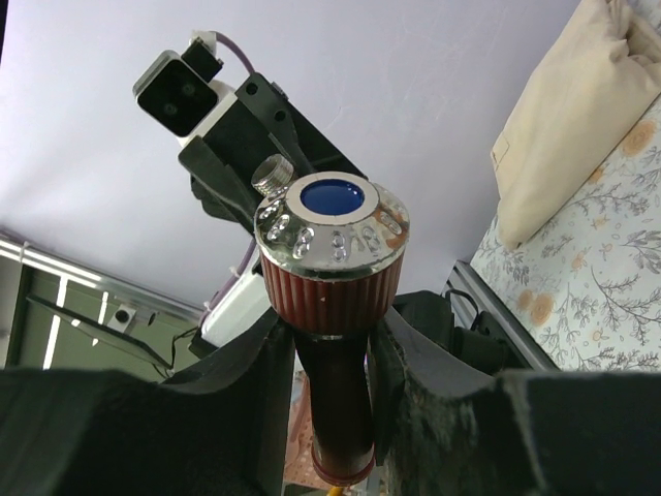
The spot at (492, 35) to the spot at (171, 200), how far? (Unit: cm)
around 62.9cm

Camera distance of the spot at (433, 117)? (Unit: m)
around 0.696m

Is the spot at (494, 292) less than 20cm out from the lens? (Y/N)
N

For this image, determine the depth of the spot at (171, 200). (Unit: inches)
around 29.9in

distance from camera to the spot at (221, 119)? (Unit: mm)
around 266mm

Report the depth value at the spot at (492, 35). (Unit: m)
around 0.654m

